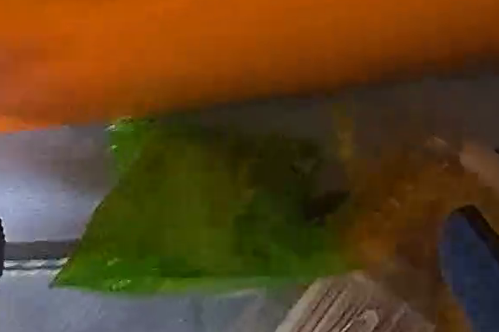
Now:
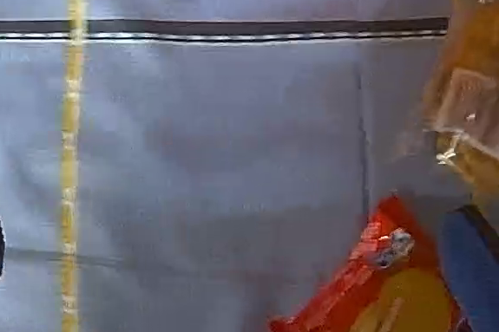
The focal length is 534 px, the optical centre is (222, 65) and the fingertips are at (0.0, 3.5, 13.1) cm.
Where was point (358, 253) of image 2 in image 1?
out of view
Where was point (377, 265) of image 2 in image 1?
out of view
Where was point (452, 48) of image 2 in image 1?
[332, 245]
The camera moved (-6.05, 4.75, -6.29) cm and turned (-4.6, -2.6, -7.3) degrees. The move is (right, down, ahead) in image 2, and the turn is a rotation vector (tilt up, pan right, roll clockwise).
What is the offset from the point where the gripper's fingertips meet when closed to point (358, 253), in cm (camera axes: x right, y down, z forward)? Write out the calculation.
Same point in image 1: out of view, so can't triangulate
Depth by eye ≈ 16.9 cm
Right of the camera ≈ 4.6 cm
Down from the camera ≈ 6.4 cm
From the fingertips = (right, down, depth) − fingertips = (4.6, 6.4, 16.9) − (0.0, 3.5, 13.1) = (4.6, 2.9, 3.8) cm
Between the fingers? no
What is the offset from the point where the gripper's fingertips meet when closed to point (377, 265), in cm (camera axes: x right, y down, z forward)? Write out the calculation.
Same point in image 1: out of view, so can't triangulate
Depth by eye ≈ 16.3 cm
Right of the camera ≈ 5.2 cm
Down from the camera ≈ 6.7 cm
From the fingertips = (right, down, depth) − fingertips = (5.2, 6.7, 16.3) − (0.0, 3.5, 13.1) = (5.2, 3.2, 3.2) cm
Between the fingers? no
